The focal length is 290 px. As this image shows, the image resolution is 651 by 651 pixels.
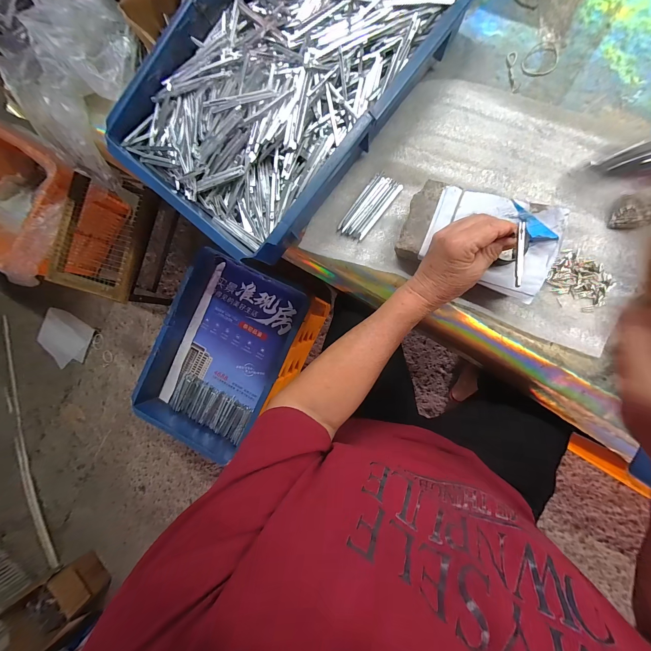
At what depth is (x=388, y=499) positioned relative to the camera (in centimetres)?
22.4

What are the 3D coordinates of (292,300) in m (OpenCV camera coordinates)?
(-0.078, -0.058, 0.675)

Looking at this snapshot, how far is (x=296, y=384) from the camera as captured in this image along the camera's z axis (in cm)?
30.2

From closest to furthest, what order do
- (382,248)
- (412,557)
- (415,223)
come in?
(412,557) < (415,223) < (382,248)

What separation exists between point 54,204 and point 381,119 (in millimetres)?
882

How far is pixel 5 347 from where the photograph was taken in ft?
3.101

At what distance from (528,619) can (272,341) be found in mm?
588

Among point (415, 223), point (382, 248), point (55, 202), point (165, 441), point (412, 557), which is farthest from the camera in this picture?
point (165, 441)

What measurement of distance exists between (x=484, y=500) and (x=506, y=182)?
35.6 centimetres

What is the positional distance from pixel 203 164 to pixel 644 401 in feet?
1.580

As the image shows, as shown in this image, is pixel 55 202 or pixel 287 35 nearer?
pixel 287 35

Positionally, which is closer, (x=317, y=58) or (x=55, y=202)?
(x=317, y=58)

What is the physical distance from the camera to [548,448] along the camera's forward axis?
41.1 centimetres

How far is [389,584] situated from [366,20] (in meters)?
0.546

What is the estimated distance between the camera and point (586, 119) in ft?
1.132

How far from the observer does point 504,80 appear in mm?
362

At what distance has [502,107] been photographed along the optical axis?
1.144 feet

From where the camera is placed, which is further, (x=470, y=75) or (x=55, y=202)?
(x=55, y=202)

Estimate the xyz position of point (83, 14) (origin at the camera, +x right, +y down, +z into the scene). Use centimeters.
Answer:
(-33.6, -43.2, 39.6)

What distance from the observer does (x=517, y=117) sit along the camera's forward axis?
1.140 feet

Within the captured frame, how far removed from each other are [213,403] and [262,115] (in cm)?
58.1

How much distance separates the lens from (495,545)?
0.698 feet

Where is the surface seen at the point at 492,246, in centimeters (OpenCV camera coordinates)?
(16.6, -7.8, 28.3)
